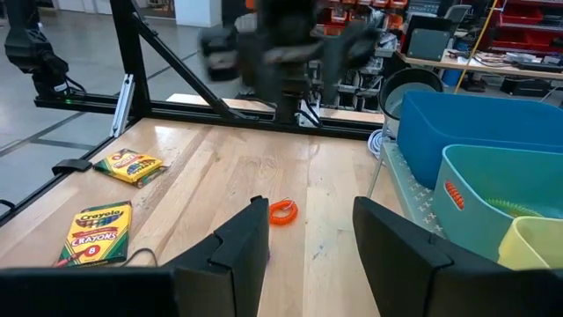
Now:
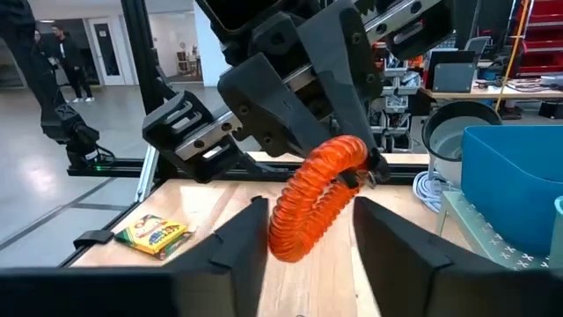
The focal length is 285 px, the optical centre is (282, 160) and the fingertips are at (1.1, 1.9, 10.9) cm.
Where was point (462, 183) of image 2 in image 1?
[397, 137]
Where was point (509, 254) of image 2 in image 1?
[420, 197]
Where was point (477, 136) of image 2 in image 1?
[412, 100]
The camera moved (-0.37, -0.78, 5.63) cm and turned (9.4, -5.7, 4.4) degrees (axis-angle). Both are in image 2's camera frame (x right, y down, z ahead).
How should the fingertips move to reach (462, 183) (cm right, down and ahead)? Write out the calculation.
Match in image 1: (397, 137)
Lens distortion: small
With the camera's turn undone = (397, 137) rotated by (-9.4, 5.7, -4.4) degrees = (431, 174)
Shift in x = 431 - 462 = -31 px
Pixels from centre = 431 - 282 = 149 px
Depth = (focal length * move right - pixels from centre * move ahead) / shift = (285 * (-0.37) - 149 * 5.63) / (-31) = (-105.45 - 838.87) / (-31) = -944.32 / (-31) = 30.5 cm
Right of the camera = (x - centre x) * depth / focal length = (462 - 282) * 30.5 / 285 = 19.3 cm
Down from the camera = (y - centre y) * depth / focal length = (183 - 160) * 30.5 / 285 = 2.5 cm
From the fingertips = (right, down, depth) - fingertips = (19.3, 2.5, 30.5) - (1.1, 1.9, 10.9) = (18.2, 0.6, 19.6) cm
Is that point where the fingertips would close? no
